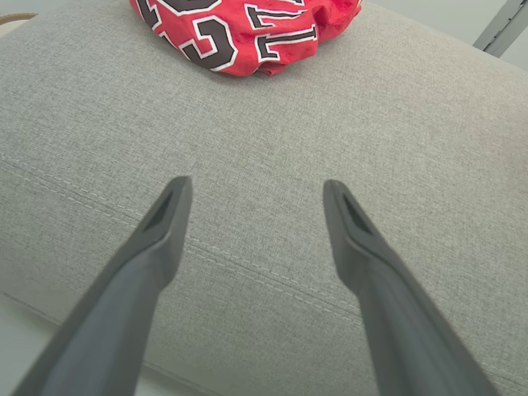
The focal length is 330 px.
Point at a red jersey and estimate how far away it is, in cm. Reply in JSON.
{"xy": [241, 11], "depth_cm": 25.9}
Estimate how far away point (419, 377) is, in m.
0.05
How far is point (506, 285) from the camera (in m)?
0.22
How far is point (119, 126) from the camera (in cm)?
23.0
